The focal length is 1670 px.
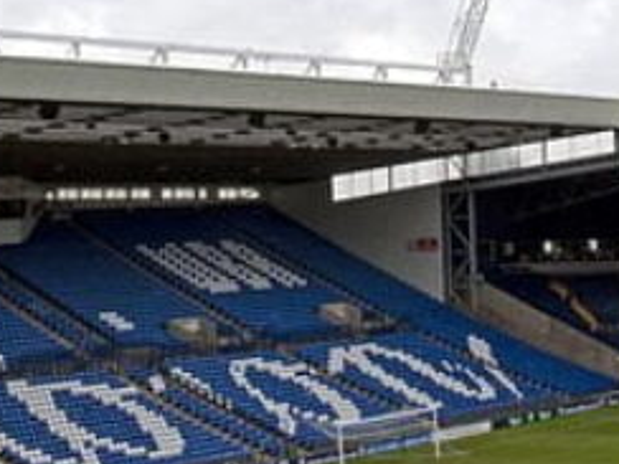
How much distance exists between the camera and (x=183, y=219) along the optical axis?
172ft

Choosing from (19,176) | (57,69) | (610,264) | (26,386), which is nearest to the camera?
(57,69)

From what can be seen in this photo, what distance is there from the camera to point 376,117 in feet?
131

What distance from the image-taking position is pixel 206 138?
136 feet

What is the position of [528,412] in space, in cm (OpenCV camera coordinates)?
(576, 473, 4497)

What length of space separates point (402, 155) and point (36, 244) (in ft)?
36.6

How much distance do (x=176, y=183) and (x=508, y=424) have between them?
14.5 metres

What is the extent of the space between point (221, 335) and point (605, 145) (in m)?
12.3

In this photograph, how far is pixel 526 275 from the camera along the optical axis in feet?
190

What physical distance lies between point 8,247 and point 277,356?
812 cm

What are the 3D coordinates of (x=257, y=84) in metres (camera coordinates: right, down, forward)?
(-1.13, -3.19, 36.03)

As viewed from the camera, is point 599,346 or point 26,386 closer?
point 26,386

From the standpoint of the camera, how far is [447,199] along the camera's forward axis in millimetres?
52471

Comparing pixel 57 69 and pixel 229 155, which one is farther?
pixel 229 155

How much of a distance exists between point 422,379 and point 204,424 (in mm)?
8250

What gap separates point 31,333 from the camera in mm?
41055

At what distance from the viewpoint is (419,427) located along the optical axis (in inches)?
1635

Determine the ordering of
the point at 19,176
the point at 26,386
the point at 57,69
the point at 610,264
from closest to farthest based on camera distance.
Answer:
the point at 57,69 → the point at 26,386 → the point at 19,176 → the point at 610,264

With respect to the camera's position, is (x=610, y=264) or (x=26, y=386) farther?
(x=610, y=264)

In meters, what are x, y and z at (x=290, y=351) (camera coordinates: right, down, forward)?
(-0.53, 3.20, 45.40)

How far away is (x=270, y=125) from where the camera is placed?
132 ft

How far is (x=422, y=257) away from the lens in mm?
53174

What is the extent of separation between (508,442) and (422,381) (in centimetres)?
468
